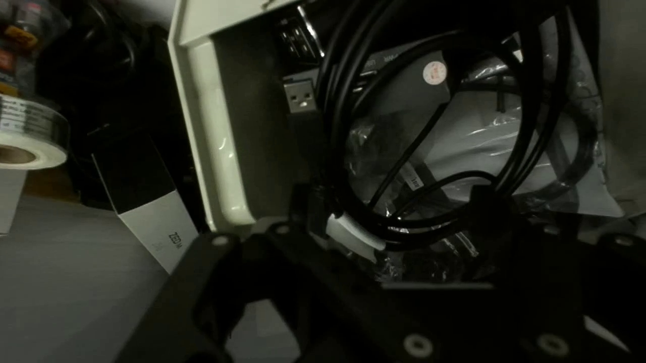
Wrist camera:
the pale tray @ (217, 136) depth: 6.9 inches
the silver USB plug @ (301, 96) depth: 6.9 inches
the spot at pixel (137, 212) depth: 10.9 inches
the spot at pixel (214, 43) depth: 6.7 inches
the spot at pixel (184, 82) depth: 6.7 inches
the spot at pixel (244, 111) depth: 7.4 inches
